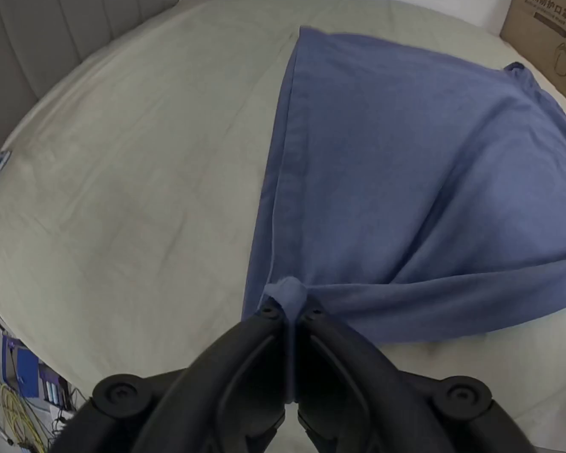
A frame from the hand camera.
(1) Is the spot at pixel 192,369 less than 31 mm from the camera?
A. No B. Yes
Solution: A
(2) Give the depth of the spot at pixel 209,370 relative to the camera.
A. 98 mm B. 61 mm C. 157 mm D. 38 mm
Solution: B
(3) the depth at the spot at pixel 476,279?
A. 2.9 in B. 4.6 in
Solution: B
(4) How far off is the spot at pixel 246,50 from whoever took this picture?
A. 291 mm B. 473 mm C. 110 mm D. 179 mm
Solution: A
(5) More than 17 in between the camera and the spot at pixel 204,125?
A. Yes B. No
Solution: B
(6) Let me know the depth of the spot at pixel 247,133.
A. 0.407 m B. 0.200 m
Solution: B
